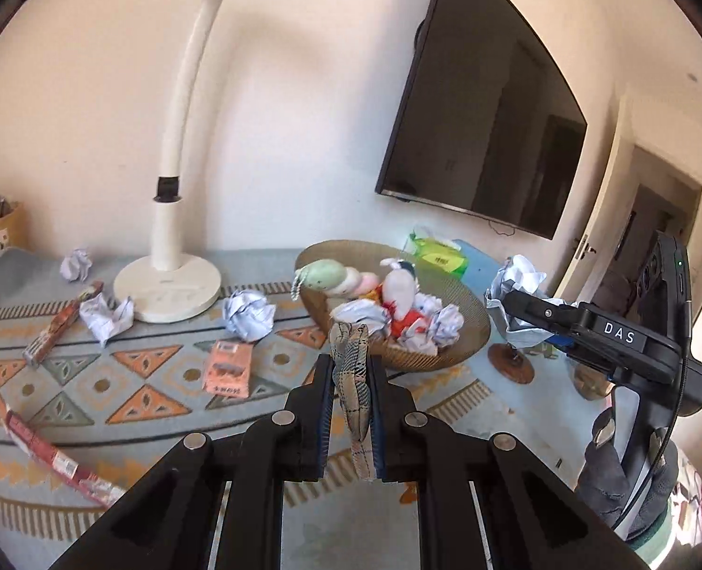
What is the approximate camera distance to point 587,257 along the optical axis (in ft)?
4.694

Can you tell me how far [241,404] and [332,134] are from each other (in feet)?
1.425

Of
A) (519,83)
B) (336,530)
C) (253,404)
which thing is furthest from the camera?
(519,83)

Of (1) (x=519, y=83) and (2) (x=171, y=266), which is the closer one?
(2) (x=171, y=266)

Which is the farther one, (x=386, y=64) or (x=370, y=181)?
(x=370, y=181)

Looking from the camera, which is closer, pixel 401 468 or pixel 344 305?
pixel 401 468

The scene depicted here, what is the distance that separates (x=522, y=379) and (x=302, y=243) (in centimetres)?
45.5

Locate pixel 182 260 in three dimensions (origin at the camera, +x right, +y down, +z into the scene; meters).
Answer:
(-0.244, -0.036, 0.367)

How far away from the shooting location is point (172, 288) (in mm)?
320

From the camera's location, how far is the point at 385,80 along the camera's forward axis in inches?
16.98

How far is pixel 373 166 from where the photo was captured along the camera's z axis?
529 millimetres

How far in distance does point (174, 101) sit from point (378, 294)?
35.5cm

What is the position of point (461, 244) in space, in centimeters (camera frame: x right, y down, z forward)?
(28.0, -10.2, 69.2)

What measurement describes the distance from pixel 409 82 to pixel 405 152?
12.0 cm

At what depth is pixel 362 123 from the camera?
1.524 feet

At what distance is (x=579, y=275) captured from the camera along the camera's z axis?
1.558 metres

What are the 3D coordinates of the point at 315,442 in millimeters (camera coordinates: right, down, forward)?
(-9, 41, 67)

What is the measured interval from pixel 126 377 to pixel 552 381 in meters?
0.597

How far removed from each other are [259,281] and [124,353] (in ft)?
0.761

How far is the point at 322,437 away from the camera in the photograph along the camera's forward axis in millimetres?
71

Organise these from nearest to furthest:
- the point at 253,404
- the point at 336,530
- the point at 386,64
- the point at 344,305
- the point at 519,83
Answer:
the point at 336,530 → the point at 253,404 → the point at 344,305 → the point at 386,64 → the point at 519,83

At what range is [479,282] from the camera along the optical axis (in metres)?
0.651

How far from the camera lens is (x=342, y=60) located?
376 mm
